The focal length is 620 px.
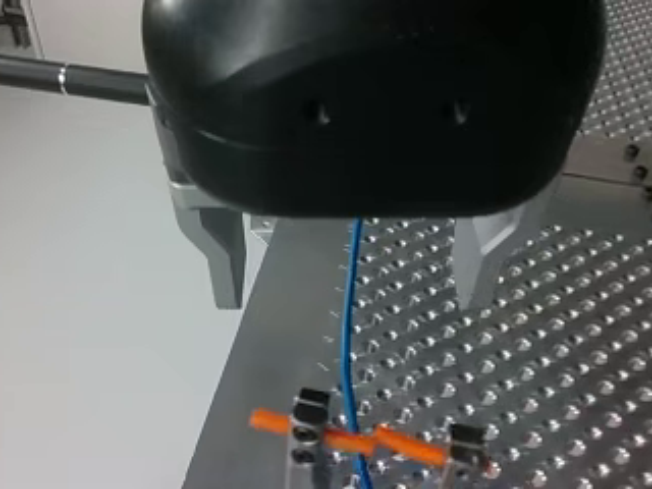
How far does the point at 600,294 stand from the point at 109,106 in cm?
178.1

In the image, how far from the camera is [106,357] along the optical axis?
1190 millimetres

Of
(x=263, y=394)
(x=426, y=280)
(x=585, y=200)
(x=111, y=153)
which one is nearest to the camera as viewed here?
(x=263, y=394)

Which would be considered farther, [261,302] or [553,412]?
[261,302]

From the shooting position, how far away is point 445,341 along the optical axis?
337 millimetres

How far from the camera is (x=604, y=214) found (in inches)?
17.19

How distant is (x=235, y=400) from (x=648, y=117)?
1.478 feet

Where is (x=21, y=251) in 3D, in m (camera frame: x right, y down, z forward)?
(-0.694, 0.016, 1.394)

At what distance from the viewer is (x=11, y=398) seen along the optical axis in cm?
110.1

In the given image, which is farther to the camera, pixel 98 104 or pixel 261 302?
pixel 98 104

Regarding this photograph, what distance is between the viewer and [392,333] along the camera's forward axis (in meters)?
0.340

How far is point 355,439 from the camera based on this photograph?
0.106 m

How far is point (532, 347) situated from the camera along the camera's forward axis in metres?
0.338

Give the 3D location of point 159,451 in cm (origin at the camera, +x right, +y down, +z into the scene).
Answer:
(-28.6, 35.7, 105.1)

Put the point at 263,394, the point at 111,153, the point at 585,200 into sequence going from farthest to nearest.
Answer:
the point at 111,153
the point at 585,200
the point at 263,394

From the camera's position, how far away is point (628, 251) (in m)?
0.407

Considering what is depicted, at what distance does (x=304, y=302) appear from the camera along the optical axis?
0.352m

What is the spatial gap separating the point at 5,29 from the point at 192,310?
139.1 centimetres

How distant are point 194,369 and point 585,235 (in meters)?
0.916

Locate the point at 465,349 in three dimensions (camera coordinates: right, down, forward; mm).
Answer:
(76, 57, 337)

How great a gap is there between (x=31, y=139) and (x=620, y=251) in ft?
5.597

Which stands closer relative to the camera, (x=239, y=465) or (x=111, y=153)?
(x=239, y=465)

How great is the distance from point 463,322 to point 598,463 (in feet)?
0.321
